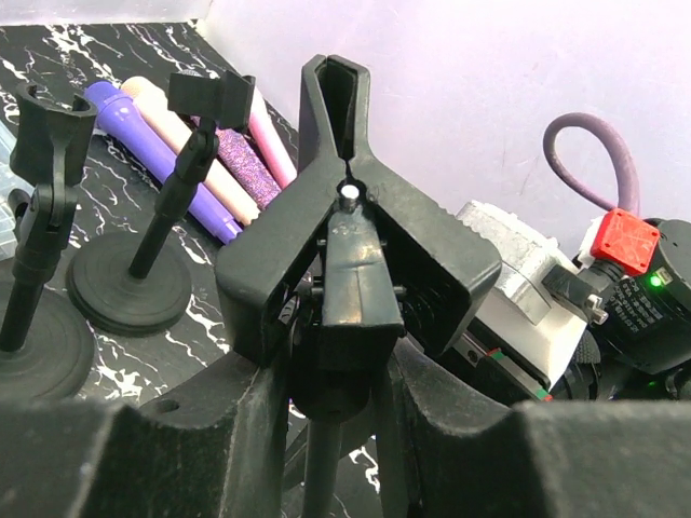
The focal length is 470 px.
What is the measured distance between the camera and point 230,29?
806 millimetres

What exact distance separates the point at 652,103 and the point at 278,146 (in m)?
0.49

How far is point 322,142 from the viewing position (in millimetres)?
99

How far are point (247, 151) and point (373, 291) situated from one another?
56.2 centimetres

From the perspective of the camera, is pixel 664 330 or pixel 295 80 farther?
pixel 295 80

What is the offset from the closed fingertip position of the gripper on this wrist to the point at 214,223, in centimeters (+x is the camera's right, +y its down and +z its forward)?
(-14.1, -5.8, 36.9)

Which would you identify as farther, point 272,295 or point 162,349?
point 162,349

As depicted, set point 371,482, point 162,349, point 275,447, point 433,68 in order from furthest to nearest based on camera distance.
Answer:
point 433,68 > point 371,482 > point 162,349 > point 275,447

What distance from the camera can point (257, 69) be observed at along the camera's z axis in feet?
2.66

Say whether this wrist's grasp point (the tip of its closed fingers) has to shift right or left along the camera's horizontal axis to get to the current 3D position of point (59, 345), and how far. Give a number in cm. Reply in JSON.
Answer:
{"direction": "left", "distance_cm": 21.5}

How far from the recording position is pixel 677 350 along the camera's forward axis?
20.7 cm

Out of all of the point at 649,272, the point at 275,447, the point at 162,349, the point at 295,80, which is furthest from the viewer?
the point at 295,80

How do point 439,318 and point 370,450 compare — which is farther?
point 370,450

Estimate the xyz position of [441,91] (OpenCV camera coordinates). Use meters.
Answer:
(0.141, -0.248, 0.694)

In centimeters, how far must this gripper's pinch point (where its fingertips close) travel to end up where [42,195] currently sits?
17.1

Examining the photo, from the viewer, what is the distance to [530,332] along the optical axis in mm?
182

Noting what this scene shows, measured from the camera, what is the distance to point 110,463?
34 millimetres

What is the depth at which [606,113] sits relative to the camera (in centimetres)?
61.6

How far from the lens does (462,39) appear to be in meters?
0.65

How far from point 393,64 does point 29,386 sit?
2.034 feet

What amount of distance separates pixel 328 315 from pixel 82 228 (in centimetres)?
44.6

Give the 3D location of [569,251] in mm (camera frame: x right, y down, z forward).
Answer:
(335, -11, 701)

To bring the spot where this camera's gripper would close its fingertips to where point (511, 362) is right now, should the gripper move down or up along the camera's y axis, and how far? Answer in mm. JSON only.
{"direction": "down", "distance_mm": 24}

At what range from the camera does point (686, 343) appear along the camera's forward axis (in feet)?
0.67

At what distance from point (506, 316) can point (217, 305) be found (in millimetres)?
354

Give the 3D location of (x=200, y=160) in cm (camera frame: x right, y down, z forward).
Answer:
(-10.3, -7.0, 33.0)

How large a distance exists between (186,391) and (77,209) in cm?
44.5
